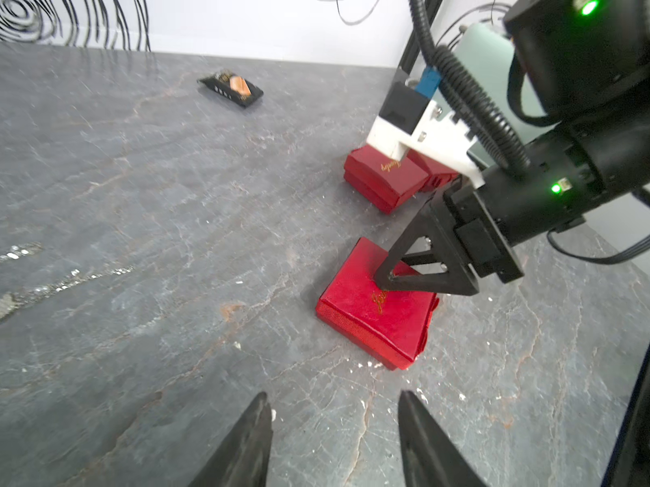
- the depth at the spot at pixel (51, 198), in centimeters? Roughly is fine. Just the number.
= 25
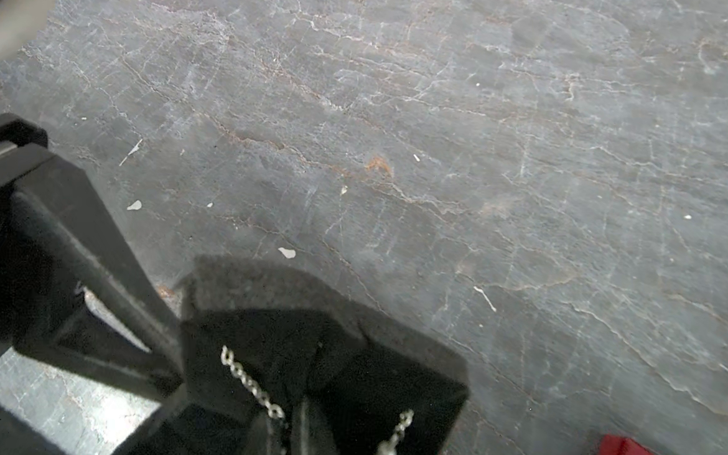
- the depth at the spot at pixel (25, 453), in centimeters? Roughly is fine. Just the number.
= 7
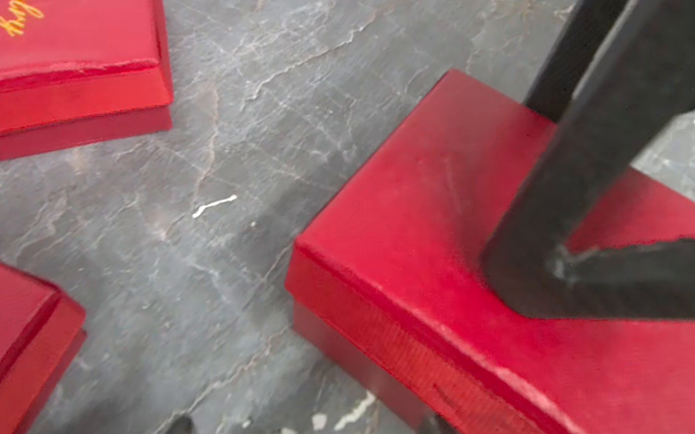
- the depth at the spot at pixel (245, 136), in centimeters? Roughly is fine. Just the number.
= 18
